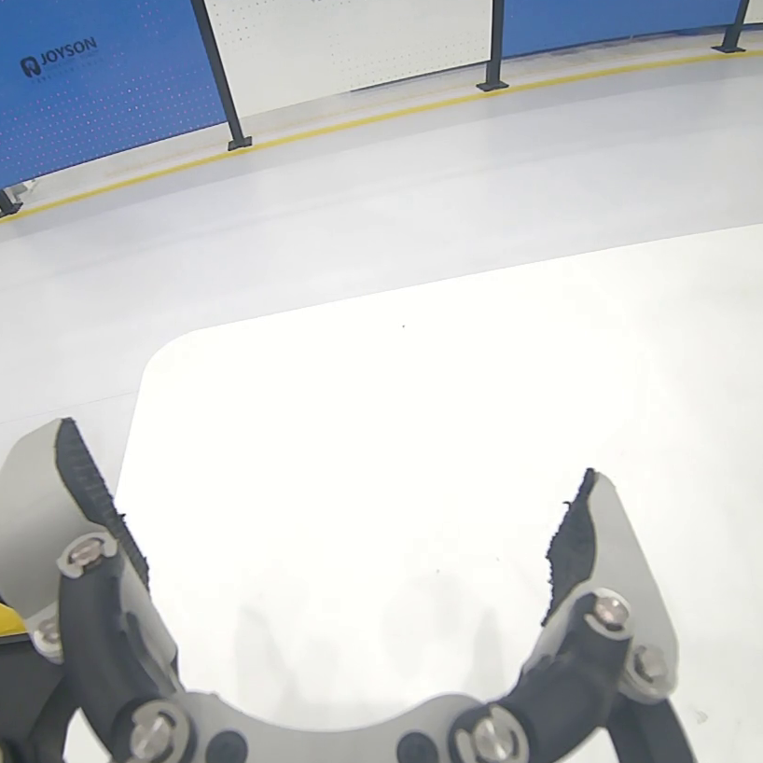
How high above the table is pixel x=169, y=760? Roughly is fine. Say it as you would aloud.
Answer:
eighteen centimetres
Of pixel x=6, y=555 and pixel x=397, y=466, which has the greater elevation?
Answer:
pixel x=6, y=555
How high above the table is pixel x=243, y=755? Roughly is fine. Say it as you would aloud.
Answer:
seventeen centimetres
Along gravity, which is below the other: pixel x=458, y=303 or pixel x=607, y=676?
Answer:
pixel x=458, y=303
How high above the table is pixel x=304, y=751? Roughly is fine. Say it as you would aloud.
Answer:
seventeen centimetres
